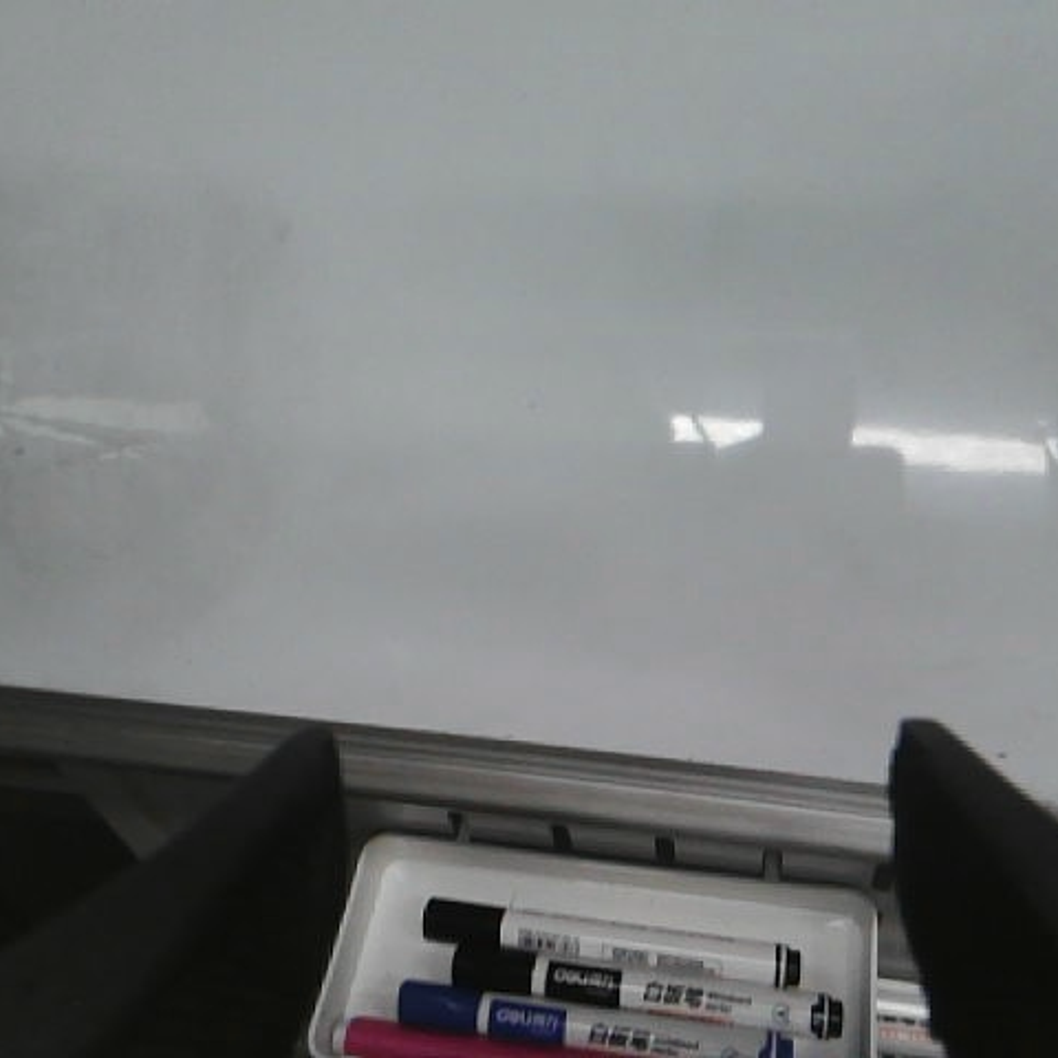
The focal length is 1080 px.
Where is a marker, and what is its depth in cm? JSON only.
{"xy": [450, 920], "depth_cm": 41.6}
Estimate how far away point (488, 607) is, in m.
0.286
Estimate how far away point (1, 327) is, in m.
0.299
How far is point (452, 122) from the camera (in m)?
0.271
